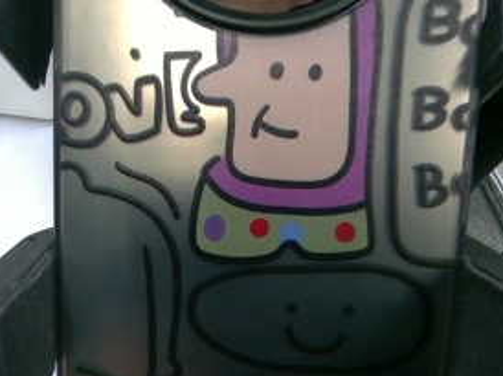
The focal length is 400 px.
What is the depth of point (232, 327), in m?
0.08
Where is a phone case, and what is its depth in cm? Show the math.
Location: (265, 132)
Edge pixels: (57, 220), (463, 220)
Span in pixels = 463 − 57 = 406 px
Actual span ≈ 7.6 cm
Depth = focal length × actual span / span in pixels = 400 × 7.6 / 406 = 7.5 cm
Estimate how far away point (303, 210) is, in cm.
7.4
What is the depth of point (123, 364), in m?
0.08
